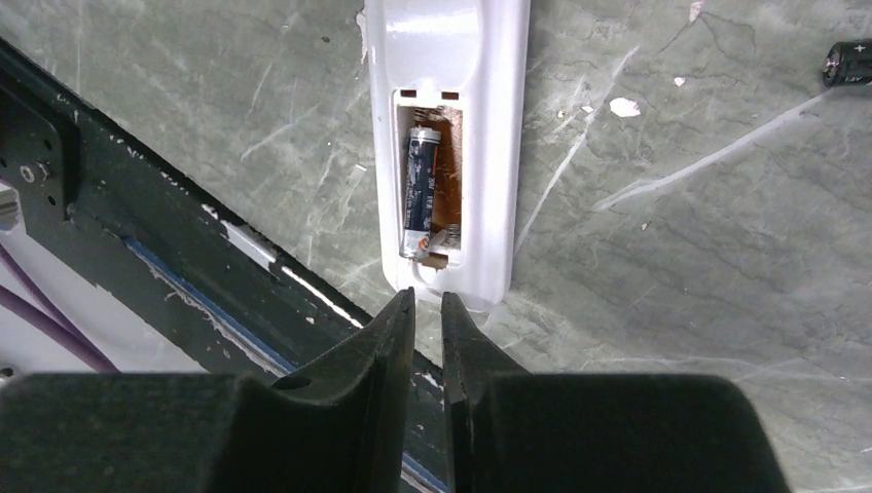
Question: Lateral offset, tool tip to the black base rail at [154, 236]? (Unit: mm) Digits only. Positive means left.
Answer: +159

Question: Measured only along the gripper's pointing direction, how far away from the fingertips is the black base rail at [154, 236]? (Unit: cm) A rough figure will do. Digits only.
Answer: 8

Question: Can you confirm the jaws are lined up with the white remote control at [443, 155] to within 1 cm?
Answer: no

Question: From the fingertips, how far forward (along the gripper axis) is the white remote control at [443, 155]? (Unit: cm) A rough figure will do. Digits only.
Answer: 3

